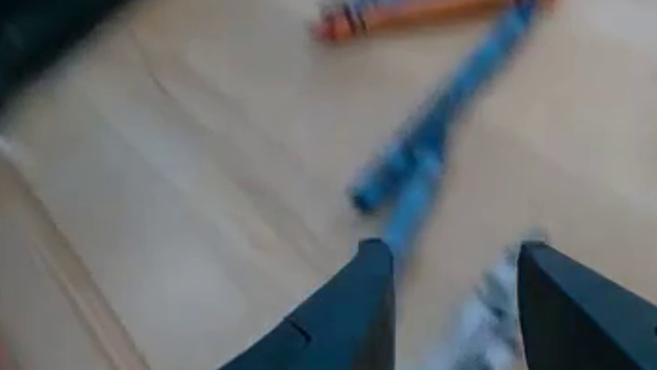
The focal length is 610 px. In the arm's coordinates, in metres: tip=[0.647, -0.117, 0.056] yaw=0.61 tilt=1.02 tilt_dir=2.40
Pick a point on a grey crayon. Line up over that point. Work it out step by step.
Grey crayon: pixel (458, 367)
Going straight down, the gripper lands at: (516, 346)
Error right in the image ≈ -0.014 m
Error up in the image ≈ -0.003 m
Image right, in the arm's axes = (cos(yaw), sin(yaw)) = (cos(0.61), sin(0.61)) = (0.820, 0.573)
Image up, in the arm's axes = (-sin(yaw), cos(yaw)) = (-0.573, 0.820)
Move = error right * image right + error up * image up = -0.014 * (0.820, 0.573) + (-0.003) * (-0.573, 0.820) = (-0.010, -0.010) m
New position = tip + move = (0.647, -0.117) + (-0.010, -0.010) = (0.637, -0.127) m
Length of the move = sqrt((-0.010)^2 + (-0.010)^2) = 0.014 m
Lined up before moving (within 0.02 m)? 0.014 < 0.02, so yes
